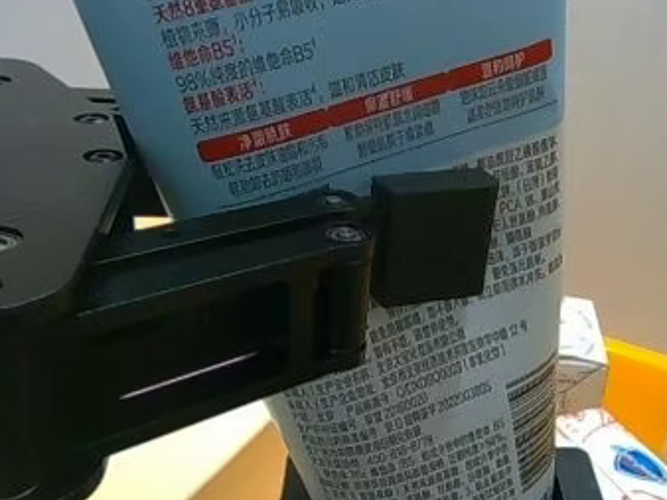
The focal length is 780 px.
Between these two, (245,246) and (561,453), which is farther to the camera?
(561,453)

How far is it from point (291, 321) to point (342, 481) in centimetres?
5.1

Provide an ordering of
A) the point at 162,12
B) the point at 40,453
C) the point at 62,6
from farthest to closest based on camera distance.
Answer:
the point at 62,6
the point at 162,12
the point at 40,453

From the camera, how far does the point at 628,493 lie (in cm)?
20.8

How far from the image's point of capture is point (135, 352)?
0.264 feet

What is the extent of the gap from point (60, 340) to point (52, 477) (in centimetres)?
1.4

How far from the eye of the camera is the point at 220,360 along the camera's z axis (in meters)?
0.094

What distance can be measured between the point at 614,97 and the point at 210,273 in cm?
36.9

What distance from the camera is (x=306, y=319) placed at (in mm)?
100

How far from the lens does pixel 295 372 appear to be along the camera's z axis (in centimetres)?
10.4

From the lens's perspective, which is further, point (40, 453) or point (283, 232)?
point (283, 232)

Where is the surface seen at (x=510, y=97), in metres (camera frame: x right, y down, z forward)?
(0.026, -0.022, 0.116)

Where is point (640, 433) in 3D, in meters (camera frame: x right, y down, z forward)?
(0.156, 0.093, 0.377)

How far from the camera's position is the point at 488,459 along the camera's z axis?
137mm

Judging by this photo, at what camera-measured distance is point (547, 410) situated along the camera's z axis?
0.464ft

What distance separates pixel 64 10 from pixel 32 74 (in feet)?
1.462

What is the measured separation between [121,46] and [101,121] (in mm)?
16

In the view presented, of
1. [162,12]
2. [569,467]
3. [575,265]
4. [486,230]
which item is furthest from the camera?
[575,265]

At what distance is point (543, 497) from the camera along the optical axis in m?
0.147

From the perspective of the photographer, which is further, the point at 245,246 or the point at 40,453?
the point at 245,246

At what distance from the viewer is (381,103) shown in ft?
0.358

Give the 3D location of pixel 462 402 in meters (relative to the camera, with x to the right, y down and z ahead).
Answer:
(0.022, 0.026, 0.131)
